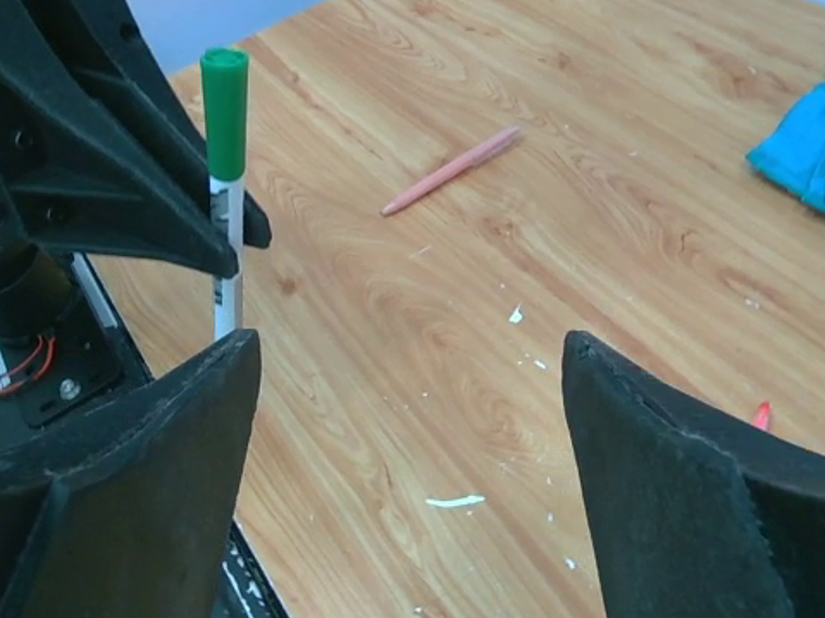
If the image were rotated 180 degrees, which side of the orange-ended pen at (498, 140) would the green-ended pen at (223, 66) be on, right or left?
right
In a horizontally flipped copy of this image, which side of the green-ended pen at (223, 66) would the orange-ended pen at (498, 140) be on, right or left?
left
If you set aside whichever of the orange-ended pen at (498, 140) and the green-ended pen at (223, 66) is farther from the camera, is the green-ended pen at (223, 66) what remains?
yes
